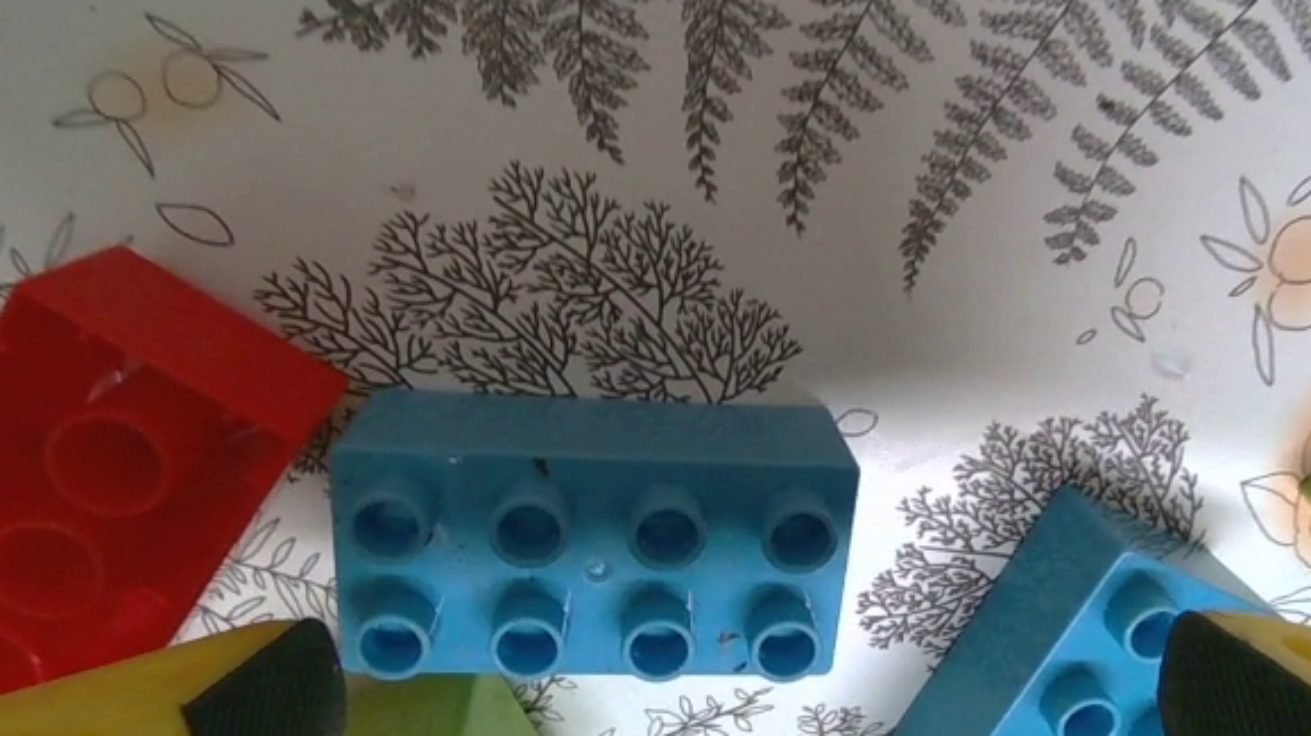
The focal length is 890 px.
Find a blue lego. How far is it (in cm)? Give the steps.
Position in the image: (526, 537)
Edge pixels: (592, 673), (594, 401)
Apparent size = √((594 − 592)² + (673 − 401)²) = 272 px
True size ≈ 3.5 cm
Distance = focal length × true size ÷ apparent size = 890 × 3.5 ÷ 272 = 11.5 cm
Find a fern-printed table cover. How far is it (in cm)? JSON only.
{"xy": [983, 118], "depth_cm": 11.7}
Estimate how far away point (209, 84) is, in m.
0.106
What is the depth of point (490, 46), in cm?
10.8
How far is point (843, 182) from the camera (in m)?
0.118
